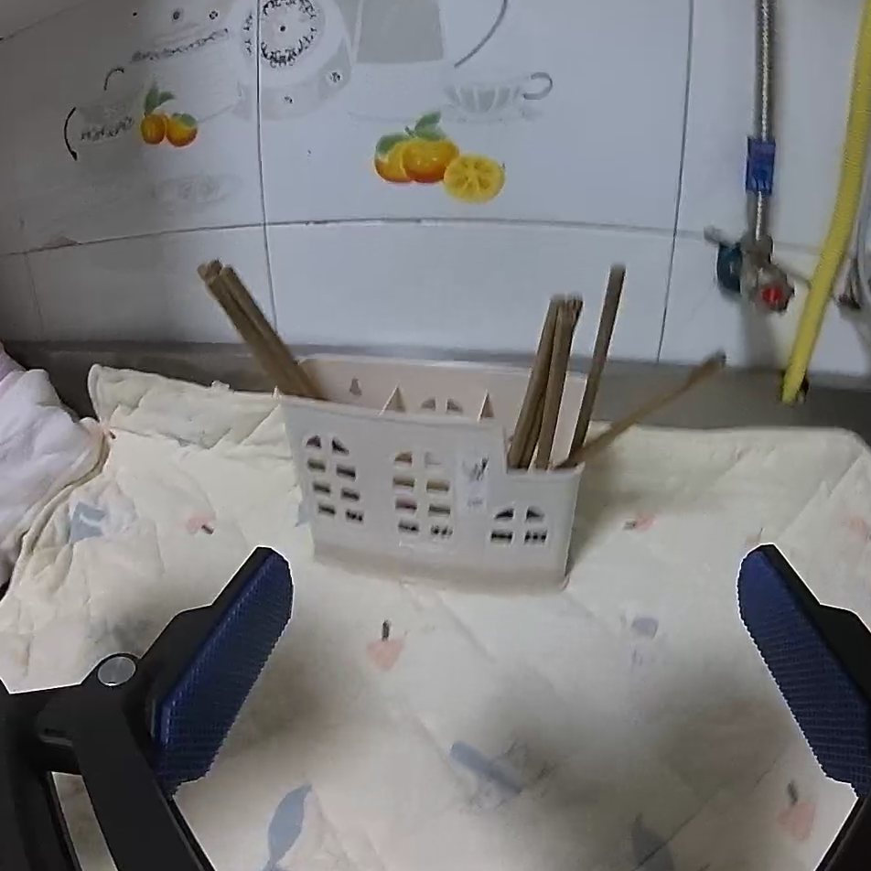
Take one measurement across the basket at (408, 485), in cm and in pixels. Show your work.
True size ≈ 15.2 cm
Edge pixels: (421, 578), (436, 362)
Size in the image = √((436 - 421)² + (578 - 362)²) = 217 px
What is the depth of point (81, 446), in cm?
43.2
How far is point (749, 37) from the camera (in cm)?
33.1
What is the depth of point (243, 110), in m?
0.377
